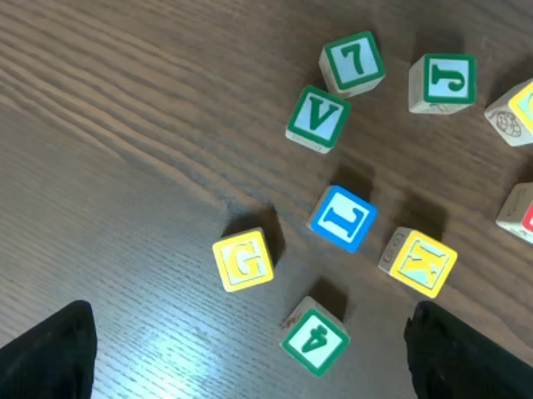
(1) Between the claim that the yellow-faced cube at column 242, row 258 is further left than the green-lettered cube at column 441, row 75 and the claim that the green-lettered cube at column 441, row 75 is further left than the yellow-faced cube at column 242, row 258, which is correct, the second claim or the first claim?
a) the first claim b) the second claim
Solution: a)
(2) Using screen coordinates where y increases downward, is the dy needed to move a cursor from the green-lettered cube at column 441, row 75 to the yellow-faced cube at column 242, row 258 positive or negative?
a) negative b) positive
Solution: b)
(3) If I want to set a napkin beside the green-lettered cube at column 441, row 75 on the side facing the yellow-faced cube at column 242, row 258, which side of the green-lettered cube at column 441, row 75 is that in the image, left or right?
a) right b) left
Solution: b)
